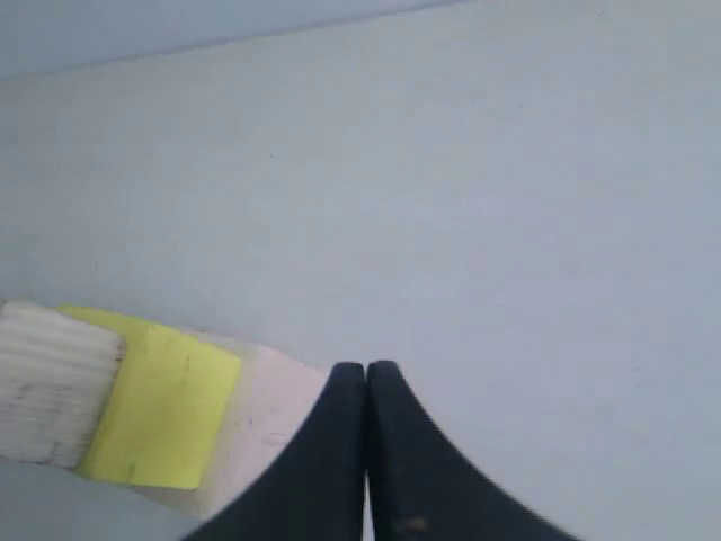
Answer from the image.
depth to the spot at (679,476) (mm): 243
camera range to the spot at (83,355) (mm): 205
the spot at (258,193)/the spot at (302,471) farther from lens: spot at (258,193)
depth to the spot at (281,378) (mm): 288
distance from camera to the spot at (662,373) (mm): 263
